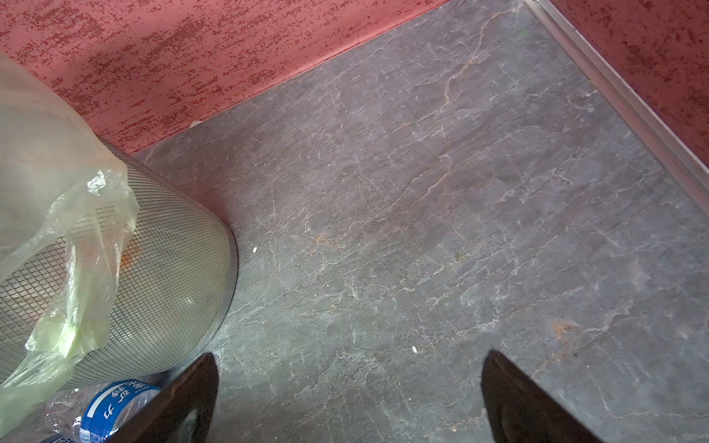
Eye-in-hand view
Query: Is it the translucent liner bag at (19, 162) or the point at (45, 10) that's closer to the camera?
Result: the translucent liner bag at (19, 162)
Query: Between the point at (399, 101) and the point at (33, 259), which is further from where the shot was taken?
Result: the point at (399, 101)
Query: Looking at this photo, is the point at (155, 143) or the point at (555, 330) farther from where the picture was taken?
Result: the point at (155, 143)
